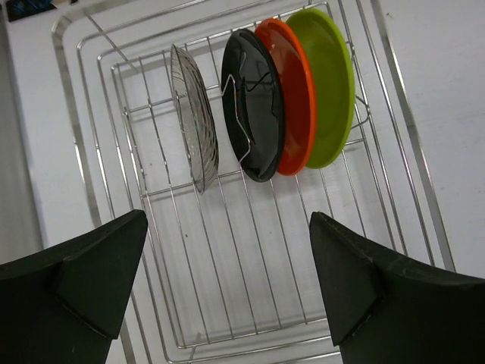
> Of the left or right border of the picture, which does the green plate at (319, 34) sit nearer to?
Right.
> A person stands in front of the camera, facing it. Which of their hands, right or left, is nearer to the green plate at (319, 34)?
Left.
